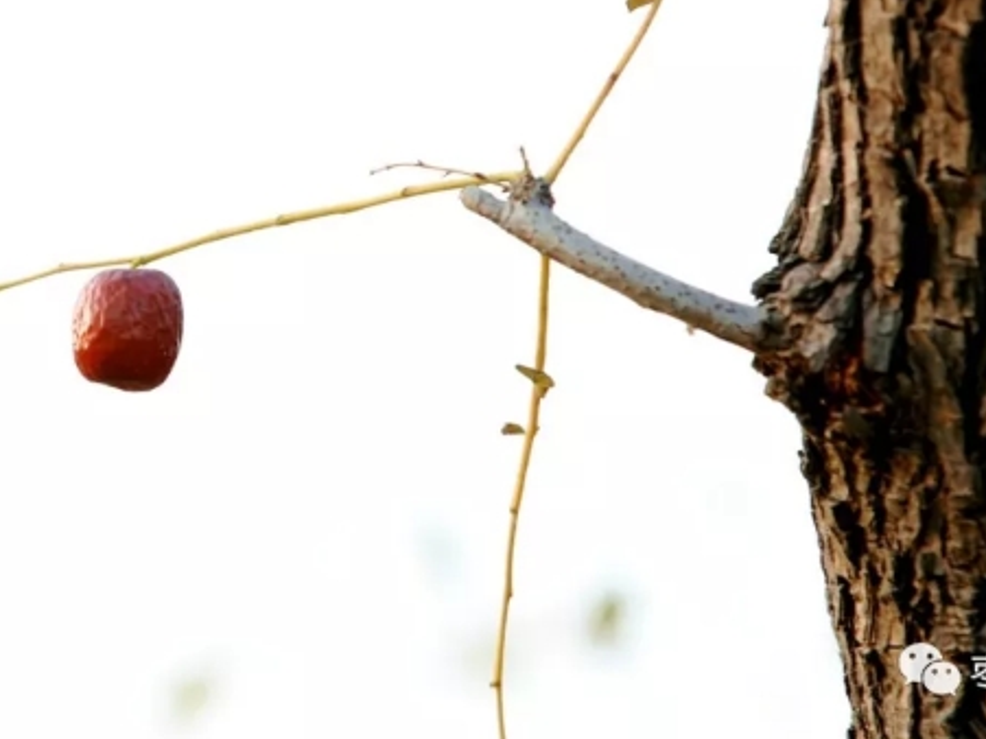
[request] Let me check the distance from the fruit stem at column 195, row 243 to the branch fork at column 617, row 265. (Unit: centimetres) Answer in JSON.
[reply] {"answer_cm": 10.9}
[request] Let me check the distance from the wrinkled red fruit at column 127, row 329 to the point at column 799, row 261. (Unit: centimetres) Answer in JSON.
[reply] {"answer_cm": 17.8}
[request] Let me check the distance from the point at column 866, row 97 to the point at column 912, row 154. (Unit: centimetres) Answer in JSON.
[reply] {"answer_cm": 1.5}
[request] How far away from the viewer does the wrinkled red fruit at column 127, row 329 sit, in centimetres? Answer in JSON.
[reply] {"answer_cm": 65.5}
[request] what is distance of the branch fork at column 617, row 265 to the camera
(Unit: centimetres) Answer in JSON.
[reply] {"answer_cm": 58.0}
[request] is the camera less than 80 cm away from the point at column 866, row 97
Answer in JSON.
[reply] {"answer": true}
